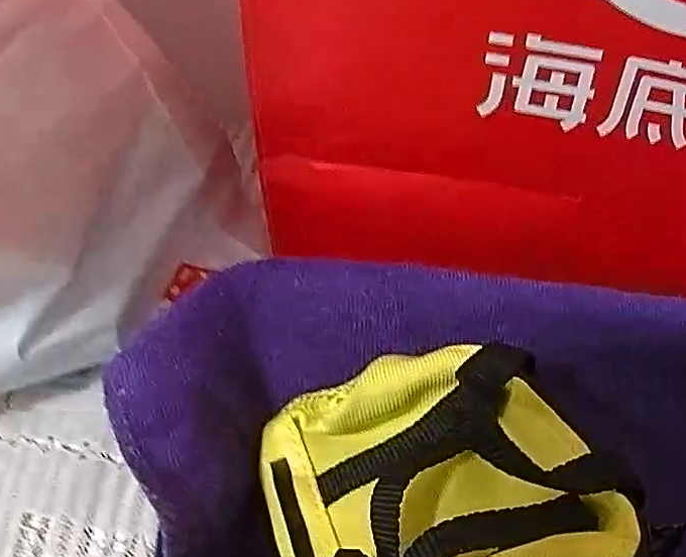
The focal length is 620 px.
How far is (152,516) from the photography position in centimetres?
16.8

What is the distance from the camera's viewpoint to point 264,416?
6.52 inches

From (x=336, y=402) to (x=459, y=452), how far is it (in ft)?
0.139

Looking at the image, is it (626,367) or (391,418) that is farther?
(626,367)

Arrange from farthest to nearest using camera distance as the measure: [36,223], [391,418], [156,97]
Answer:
[156,97] → [36,223] → [391,418]

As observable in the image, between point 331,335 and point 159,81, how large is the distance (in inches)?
3.84

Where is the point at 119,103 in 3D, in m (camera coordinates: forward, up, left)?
(0.171, 0.053, 0.068)

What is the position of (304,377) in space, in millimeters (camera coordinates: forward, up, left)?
(173, -27, 11)

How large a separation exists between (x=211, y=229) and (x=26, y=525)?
0.385 feet

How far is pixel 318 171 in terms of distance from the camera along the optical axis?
0.634ft

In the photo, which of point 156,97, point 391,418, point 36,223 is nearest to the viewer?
point 391,418

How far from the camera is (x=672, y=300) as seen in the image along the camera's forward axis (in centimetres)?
17.1

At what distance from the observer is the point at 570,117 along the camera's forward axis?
15.9cm

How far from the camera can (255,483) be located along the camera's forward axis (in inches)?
6.00

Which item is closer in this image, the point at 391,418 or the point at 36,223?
the point at 391,418

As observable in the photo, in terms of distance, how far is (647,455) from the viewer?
16.6cm

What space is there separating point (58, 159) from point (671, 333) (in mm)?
185

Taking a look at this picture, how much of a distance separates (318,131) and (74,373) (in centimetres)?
11.4

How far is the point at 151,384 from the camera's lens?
5.94 inches

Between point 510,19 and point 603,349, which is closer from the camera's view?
point 510,19

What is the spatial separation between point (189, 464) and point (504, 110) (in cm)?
12.2

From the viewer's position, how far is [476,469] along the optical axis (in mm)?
111

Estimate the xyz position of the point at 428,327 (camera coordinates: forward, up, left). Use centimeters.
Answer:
(17.2, -1.4, -2.4)
